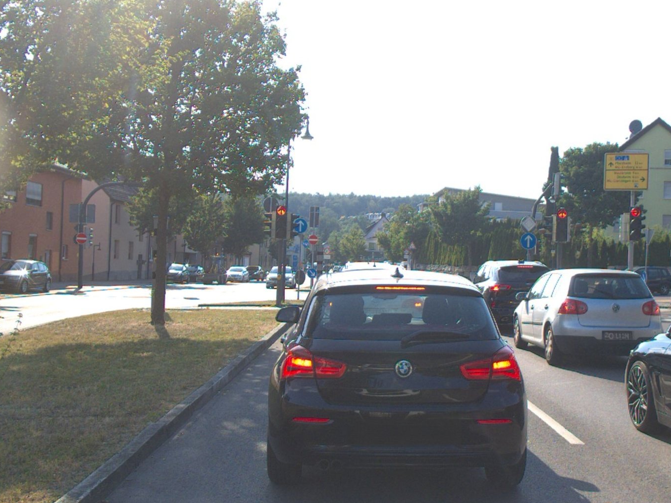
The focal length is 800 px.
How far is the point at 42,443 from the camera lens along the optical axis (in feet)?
20.0

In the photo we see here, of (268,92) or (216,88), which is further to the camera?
(268,92)

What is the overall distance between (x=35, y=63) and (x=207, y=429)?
3.34 metres

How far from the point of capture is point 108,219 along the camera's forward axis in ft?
202

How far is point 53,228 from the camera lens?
171 ft

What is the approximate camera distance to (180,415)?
7356 millimetres

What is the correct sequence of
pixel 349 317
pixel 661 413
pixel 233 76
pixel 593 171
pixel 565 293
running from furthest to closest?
pixel 593 171 → pixel 233 76 → pixel 565 293 → pixel 661 413 → pixel 349 317

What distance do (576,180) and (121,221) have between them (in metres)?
35.0

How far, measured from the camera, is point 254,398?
29.7 ft

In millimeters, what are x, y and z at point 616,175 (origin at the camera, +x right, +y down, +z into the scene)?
(9944, -2579, 27938)

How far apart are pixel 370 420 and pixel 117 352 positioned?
8.68m

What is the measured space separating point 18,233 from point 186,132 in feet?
117

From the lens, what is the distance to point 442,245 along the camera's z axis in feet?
241

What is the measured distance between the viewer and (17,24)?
19.5 feet

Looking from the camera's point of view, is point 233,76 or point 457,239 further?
point 457,239

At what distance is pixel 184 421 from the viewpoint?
24.3ft

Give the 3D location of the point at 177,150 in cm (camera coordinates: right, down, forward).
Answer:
(-304, -185, 1552)

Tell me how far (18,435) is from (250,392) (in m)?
3.40

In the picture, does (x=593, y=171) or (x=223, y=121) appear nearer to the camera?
(x=223, y=121)

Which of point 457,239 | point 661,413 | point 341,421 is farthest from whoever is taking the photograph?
point 457,239

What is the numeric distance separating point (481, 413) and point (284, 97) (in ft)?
40.5

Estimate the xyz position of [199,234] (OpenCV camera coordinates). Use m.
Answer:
(-12.96, -1.57, 76.73)

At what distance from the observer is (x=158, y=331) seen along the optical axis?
640 inches
